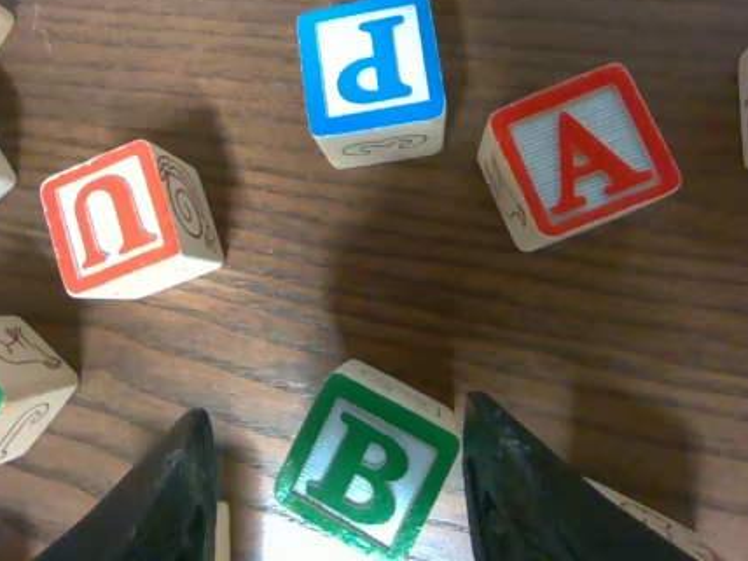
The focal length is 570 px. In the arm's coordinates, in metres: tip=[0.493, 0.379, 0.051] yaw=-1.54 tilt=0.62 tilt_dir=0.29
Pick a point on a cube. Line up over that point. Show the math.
Cube: at (579, 154)
Going straight down, the gripper lands at: (341, 432)
Error right in the image ~ 0.049 m
Error up in the image ~ 0.055 m
Image right, in the arm's axes = (cos(yaw), sin(yaw)) = (cos(-1.54), sin(-1.54)) = (0.031, -1.000)
Image up, in the arm's axes = (-sin(yaw), cos(yaw)) = (1.000, 0.031)
Move = error right * image right + error up * image up = 0.049 * (0.031, -1.000) + 0.055 * (1.000, 0.031) = (0.057, -0.047) m
Target = tip + move = (0.493, 0.379) + (0.057, -0.047) = (0.550, 0.332) m
Distance to move = sqrt(0.057**2 + (-0.047)**2) = 0.074 m
Lined up already (within 0.02 m)? 0.074 >= 0.02, so no
